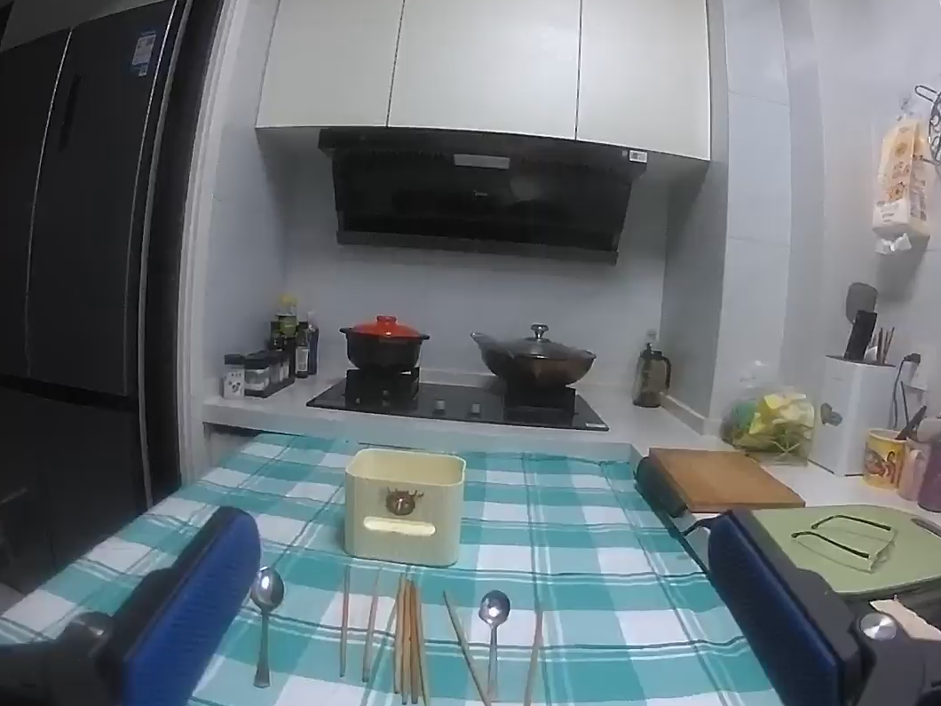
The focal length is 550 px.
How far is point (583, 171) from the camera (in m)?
1.488
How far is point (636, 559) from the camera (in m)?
0.745
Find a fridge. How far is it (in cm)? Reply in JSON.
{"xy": [54, 276], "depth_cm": 112.6}
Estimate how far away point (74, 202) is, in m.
1.105
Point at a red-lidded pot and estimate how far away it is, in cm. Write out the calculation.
Pixel: (384, 345)
Edges: (347, 344), (421, 344)
Size in the image = 421 − 347 = 74 px
True size ≈ 20.0 cm
Depth = focal length × true size / size in the image = 550 × 20.0 / 74 = 148.6 cm
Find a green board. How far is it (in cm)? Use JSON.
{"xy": [873, 553], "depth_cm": 54.7}
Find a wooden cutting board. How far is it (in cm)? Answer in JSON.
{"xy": [680, 480], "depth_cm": 87.5}
